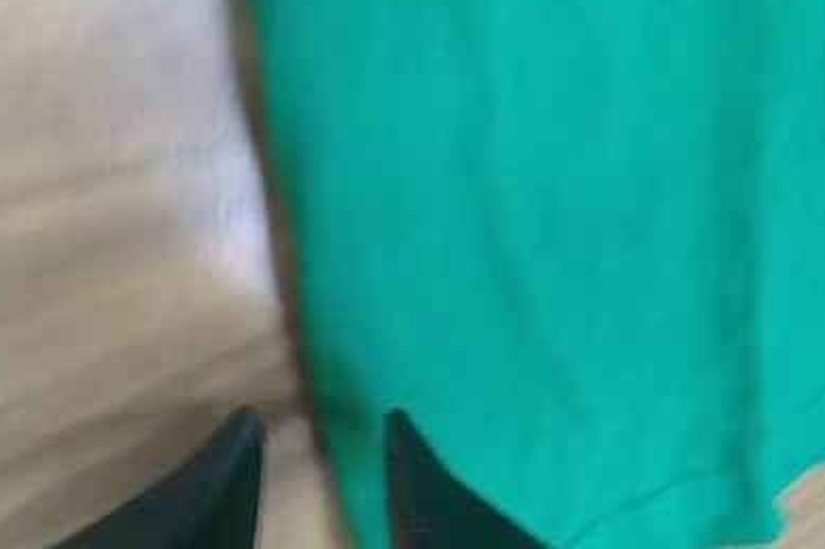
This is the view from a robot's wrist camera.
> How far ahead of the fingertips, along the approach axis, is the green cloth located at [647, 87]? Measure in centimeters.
It's 6 centimeters.
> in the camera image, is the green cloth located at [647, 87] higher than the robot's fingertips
Yes.
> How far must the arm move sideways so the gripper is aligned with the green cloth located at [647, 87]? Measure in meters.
0.07 meters to the right or so.
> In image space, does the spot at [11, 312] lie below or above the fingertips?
In the photo, the spot at [11, 312] is above the fingertips.
